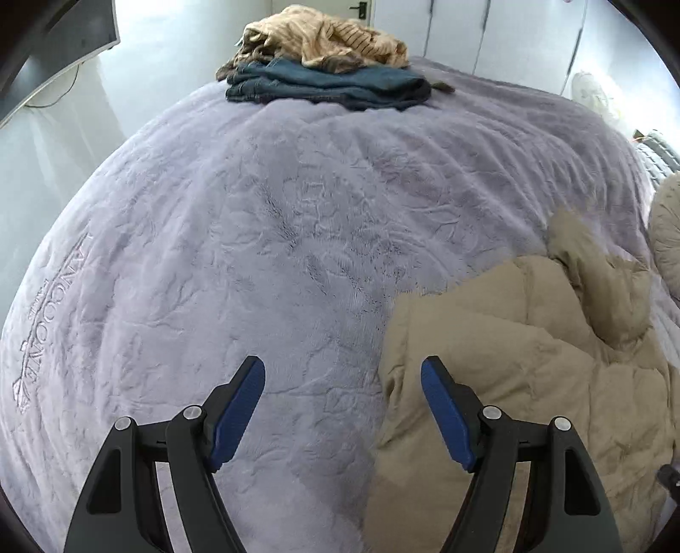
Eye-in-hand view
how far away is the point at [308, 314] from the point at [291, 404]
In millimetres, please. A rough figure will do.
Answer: 61
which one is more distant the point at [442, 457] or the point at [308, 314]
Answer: point at [308, 314]
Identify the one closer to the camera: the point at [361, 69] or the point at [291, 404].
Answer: point at [291, 404]
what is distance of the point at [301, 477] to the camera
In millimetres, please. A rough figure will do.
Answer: 133
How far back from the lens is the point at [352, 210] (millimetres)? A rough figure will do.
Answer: 207
